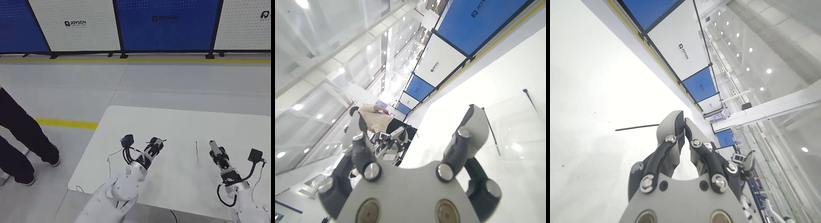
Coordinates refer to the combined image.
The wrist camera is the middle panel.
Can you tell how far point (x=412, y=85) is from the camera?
About 3.65 metres from the camera.
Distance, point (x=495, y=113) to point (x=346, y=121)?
7.23 metres
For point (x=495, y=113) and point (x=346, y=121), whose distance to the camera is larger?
Point (x=346, y=121) lies farther out.
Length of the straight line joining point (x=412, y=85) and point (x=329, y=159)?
Best guess: 6.53 metres.
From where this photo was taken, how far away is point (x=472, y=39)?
That's 1.87 metres.
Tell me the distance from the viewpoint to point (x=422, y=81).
Roughly 3.25 metres from the viewpoint.
